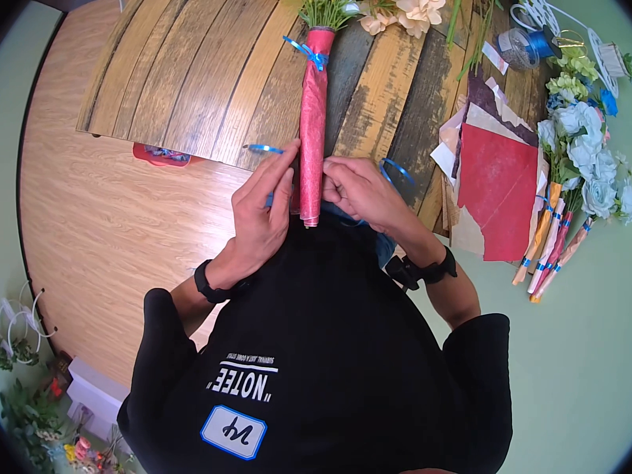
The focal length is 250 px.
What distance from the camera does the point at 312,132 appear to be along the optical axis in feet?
0.906

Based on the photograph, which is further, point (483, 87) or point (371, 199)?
point (483, 87)

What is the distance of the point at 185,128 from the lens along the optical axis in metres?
0.291

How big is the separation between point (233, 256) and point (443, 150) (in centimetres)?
35.1

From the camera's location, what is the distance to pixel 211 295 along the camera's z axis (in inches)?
12.35

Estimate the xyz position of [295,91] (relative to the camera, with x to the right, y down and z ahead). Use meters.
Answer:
(-0.030, -0.203, 0.296)

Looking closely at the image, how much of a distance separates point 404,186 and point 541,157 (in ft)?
1.288

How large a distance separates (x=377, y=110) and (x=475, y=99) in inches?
7.51

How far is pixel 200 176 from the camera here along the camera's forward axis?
100.5 cm

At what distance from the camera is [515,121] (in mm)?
328

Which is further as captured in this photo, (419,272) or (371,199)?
(419,272)

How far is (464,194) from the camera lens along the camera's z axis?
36.2 cm

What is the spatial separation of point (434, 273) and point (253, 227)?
0.831 ft

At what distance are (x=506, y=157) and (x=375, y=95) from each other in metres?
0.293

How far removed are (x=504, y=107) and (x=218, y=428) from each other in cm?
62.4

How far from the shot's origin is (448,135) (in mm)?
328

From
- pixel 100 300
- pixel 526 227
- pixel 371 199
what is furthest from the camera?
pixel 100 300

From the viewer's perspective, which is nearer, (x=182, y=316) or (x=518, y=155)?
(x=182, y=316)

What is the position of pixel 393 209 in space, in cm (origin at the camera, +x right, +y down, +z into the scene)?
(8.9, -3.2, 27.2)

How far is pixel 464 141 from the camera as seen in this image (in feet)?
1.084

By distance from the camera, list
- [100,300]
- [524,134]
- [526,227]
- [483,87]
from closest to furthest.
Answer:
[483,87]
[524,134]
[526,227]
[100,300]

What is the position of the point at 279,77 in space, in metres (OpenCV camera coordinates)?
(-0.053, -0.223, 0.286)

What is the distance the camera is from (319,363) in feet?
0.980
